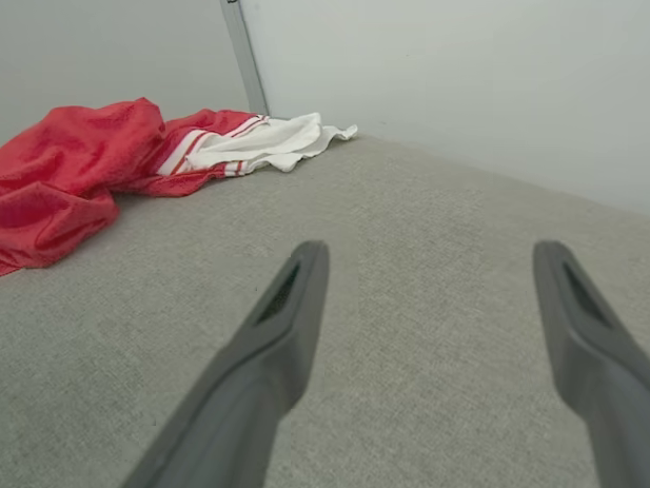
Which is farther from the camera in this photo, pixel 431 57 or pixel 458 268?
pixel 431 57

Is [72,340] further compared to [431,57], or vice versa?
[431,57]

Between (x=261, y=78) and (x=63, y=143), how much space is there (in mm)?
504

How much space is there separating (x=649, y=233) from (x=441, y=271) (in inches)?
6.28

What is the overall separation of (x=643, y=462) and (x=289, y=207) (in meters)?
0.379

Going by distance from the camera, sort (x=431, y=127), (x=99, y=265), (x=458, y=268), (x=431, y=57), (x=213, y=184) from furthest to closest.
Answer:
1. (x=431, y=127)
2. (x=431, y=57)
3. (x=213, y=184)
4. (x=99, y=265)
5. (x=458, y=268)

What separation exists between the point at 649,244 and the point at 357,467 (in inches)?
9.83

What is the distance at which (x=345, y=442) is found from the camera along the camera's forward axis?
243mm

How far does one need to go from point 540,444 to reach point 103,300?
0.933ft

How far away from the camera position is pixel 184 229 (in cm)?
42.5

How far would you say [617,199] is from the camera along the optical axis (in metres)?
0.509

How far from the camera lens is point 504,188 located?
0.428 metres

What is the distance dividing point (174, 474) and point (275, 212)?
360 mm

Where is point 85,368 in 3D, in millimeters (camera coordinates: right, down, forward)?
(-133, 70, 320)

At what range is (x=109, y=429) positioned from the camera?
28.1cm

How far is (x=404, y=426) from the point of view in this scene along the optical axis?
24.2 centimetres

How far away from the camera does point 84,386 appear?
0.308 meters

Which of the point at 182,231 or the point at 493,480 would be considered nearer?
the point at 493,480

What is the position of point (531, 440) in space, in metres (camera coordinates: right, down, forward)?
(0.092, 0.089, 0.222)

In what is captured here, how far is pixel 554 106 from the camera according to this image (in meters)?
0.519

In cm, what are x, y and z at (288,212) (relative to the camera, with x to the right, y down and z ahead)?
(-2.8, -2.6, 41.8)

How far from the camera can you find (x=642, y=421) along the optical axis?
0.203 feet

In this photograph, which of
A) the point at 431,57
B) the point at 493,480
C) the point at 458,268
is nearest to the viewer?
the point at 493,480
